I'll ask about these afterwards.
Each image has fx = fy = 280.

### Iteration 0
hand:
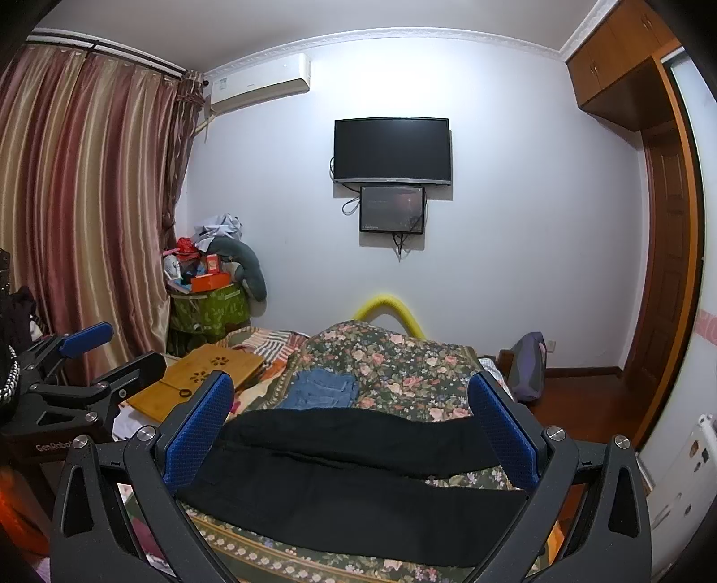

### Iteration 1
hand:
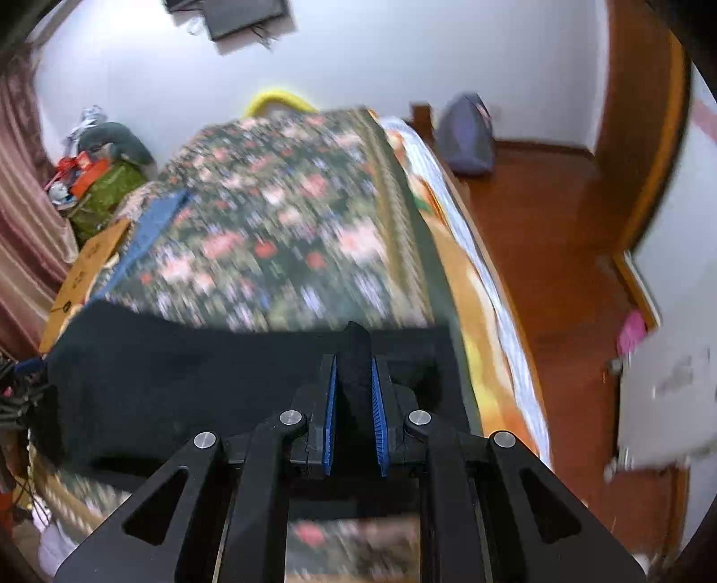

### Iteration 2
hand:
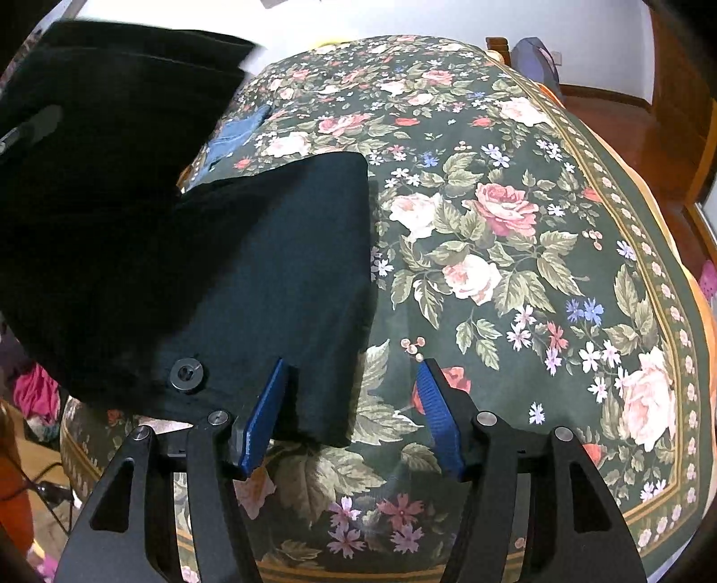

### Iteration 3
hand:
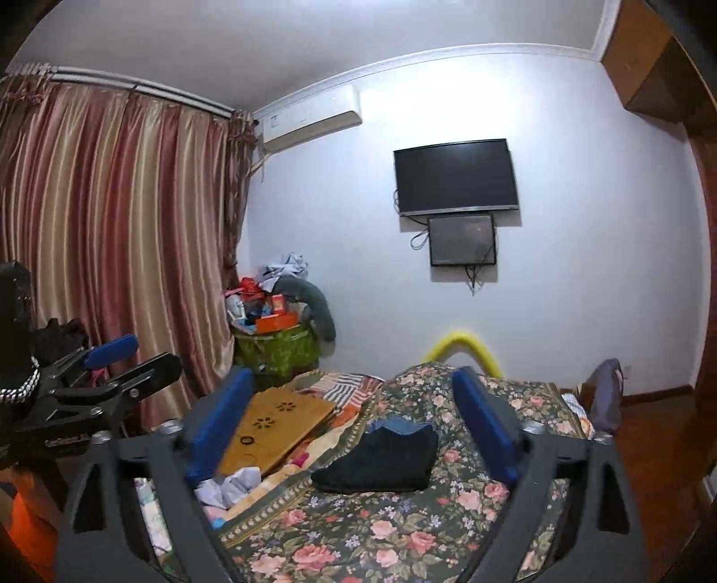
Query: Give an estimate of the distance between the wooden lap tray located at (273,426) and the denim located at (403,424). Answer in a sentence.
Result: The 3D distance between the wooden lap tray located at (273,426) and the denim located at (403,424) comes to 0.43 meters.
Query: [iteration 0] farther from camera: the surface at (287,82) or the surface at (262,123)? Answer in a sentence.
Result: Of the surface at (287,82) and the surface at (262,123), the more remote from the camera is the surface at (262,123).
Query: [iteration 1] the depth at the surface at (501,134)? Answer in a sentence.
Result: Measured from the camera, the surface at (501,134) is 1.31 meters away.
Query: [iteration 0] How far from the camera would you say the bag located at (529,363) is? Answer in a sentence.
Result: Relative to the camera, the bag located at (529,363) sits at a depth of 1.42 meters.
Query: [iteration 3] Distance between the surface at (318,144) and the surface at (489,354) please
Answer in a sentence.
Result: The direct distance between the surface at (318,144) and the surface at (489,354) works out to 1.91 meters.
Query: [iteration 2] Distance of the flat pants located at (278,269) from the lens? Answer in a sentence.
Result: The distance between the camera and the flat pants located at (278,269) comes out to 0.15 meters.
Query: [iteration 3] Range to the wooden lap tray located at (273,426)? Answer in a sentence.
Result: Relative to the camera, the wooden lap tray located at (273,426) sits at a depth of 0.83 meters.
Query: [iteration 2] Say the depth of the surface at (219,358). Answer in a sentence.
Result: From where the picture was taken, the surface at (219,358) is about 0.13 meters away.
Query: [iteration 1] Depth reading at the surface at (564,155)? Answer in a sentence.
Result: Seen from the camera, the surface at (564,155) lies at a depth of 1.29 meters.
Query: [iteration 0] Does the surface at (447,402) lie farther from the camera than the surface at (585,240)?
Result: No
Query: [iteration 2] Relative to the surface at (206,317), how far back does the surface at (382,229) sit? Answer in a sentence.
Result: The distance from the camera to the surface at (382,229) exceeds that to the surface at (206,317) by 0.05 meters.
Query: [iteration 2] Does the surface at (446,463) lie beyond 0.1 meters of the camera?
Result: No
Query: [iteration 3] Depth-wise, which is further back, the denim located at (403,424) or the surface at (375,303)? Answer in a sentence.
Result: Measured from the camera, the farther of the denim located at (403,424) and the surface at (375,303) is the surface at (375,303).
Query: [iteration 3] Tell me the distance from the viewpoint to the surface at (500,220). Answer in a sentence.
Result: From the look of it, the surface at (500,220) is 1.40 meters from the camera.
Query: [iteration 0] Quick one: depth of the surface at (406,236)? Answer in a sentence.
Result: Looking through the camera, the surface at (406,236) is about 1.67 meters away.
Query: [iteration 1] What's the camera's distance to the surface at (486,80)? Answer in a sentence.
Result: Relative to the camera, the surface at (486,80) sits at a depth of 1.03 meters.
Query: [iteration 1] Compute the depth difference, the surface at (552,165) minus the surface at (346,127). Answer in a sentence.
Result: From the camera, the surface at (552,165) is more distant than the surface at (346,127) by 0.73 meters.
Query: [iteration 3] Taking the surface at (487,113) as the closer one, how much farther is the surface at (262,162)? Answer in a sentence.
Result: Along the optical axis, the surface at (262,162) is offset behind the surface at (487,113) by 0.81 meters.
